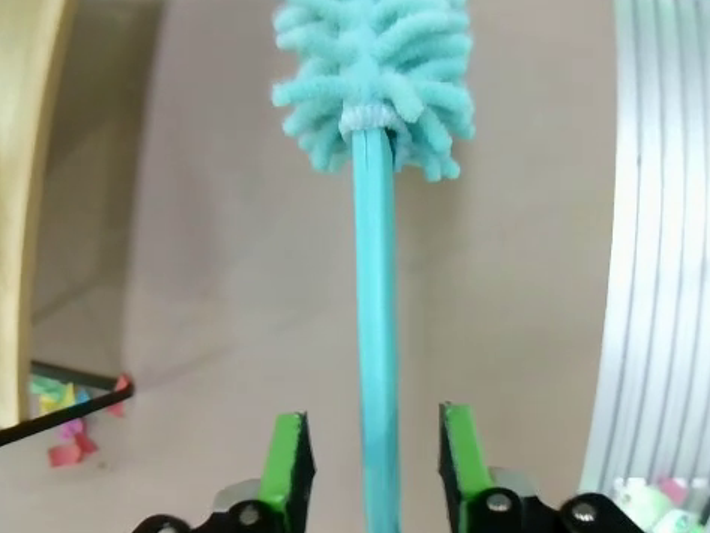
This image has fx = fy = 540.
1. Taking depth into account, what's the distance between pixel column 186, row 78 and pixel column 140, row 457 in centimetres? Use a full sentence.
The 3D distance between pixel column 186, row 78 and pixel column 140, row 457 comes to 35.1 cm.
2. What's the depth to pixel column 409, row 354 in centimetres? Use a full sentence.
The distance between the camera and pixel column 409, row 354 comes out to 42.9 cm.
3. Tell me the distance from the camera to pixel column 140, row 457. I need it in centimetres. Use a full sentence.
The camera is separated from pixel column 140, row 457 by 45.7 cm.
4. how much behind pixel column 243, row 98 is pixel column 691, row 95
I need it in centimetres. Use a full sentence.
From the camera, pixel column 691, row 95 is more distant than pixel column 243, row 98 by 8.6 cm.
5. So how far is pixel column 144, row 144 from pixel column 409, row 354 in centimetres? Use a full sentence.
The straight-line distance between pixel column 144, row 144 and pixel column 409, row 354 is 29.9 cm.
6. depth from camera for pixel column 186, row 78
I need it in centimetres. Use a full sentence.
From where the picture was taken, pixel column 186, row 78 is about 45.7 cm away.
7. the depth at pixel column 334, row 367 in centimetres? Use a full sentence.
Looking through the camera, pixel column 334, row 367 is about 43.7 cm away.
